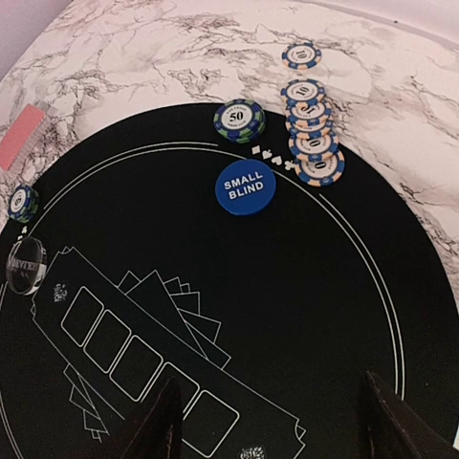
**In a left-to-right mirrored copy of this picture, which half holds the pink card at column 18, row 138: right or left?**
Right.

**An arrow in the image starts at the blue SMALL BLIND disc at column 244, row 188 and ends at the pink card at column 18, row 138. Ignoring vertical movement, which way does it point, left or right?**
Left.

